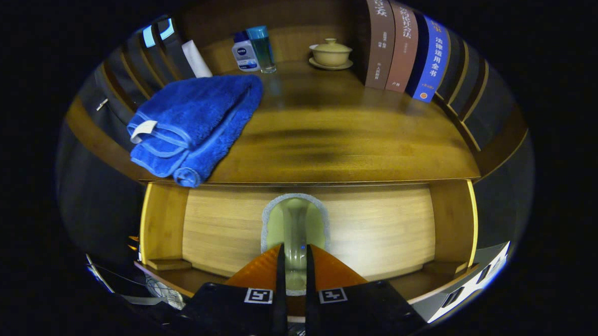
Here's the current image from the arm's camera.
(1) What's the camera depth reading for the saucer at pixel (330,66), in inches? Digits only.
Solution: 10.1
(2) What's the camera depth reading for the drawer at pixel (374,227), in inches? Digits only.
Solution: 8.5
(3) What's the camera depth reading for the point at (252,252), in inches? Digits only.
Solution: 8.6
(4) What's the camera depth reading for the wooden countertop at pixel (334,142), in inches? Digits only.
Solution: 7.3
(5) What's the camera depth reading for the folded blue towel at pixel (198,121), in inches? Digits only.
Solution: 6.0
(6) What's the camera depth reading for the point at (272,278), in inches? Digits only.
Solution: 3.0
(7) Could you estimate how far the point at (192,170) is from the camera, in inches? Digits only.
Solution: 5.9
